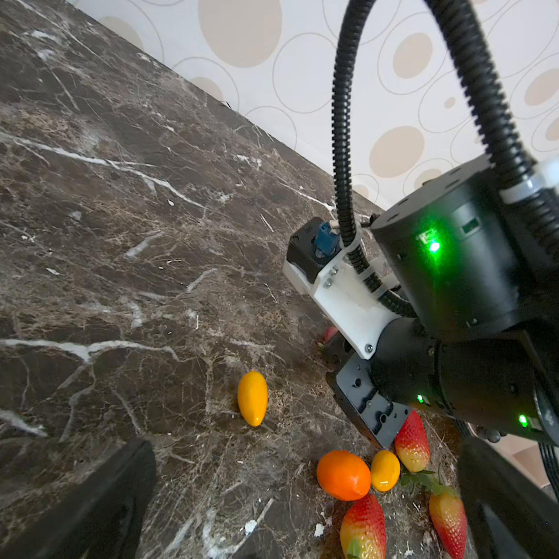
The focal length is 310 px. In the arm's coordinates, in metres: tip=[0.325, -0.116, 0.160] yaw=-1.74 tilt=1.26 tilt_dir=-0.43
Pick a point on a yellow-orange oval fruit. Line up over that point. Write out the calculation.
Yellow-orange oval fruit: at (254, 387)
Spot straight below the gripper: (134, 512)
Offset right in the image ≈ 0.057 m
Offset up in the image ≈ 0.077 m
Image right, in the arm's axes = (cos(yaw), sin(yaw)) = (cos(-1.74), sin(-1.74)) = (-0.168, -0.986)
Image up, in the arm's axes = (-sin(yaw), cos(yaw)) = (0.986, -0.168)
Move = offset right × image right + offset up × image up = 0.057 × (-0.168, -0.986) + 0.077 × (0.986, -0.168) = (0.066, -0.069) m
Target = tip + move = (0.325, -0.116) + (0.066, -0.069) = (0.391, -0.185) m
Length of the move = √(0.066² + (-0.069)²) = 0.095 m
Lined up before the move (within 0.02 m)? 0.095 ≥ 0.02, so no
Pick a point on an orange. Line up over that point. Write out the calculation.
Orange: at (344, 474)
Spot straight below the gripper: (134, 512)
Offset right in the image ≈ 0.139 m
Offset up in the image ≈ 0.028 m
Image right, in the arm's axes = (cos(yaw), sin(yaw)) = (cos(-1.74), sin(-1.74)) = (-0.168, -0.986)
Image up, in the arm's axes = (-sin(yaw), cos(yaw)) = (0.986, -0.168)
Move = offset right × image right + offset up × image up = 0.139 × (-0.168, -0.986) + 0.028 × (0.986, -0.168) = (0.004, -0.142) m
Target = tip + move = (0.325, -0.116) + (0.004, -0.142) = (0.329, -0.258) m
Length of the move = √(0.004² + (-0.142)²) = 0.142 m
Lined up before the move (within 0.02 m)? 0.142 ≥ 0.02, so no
